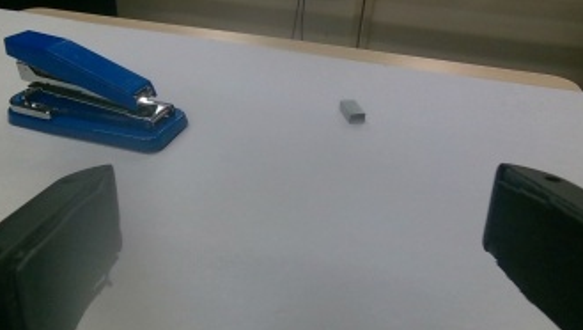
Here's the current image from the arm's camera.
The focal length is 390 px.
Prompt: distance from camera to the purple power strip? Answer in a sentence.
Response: This image doesn't seem to have a purple power strip in it.

Prompt: From where the camera stands, is the spot at pixel (x=447, y=279) or the small grey staple strip closer? Tell me briefly.
Response: Going with the spot at pixel (x=447, y=279).

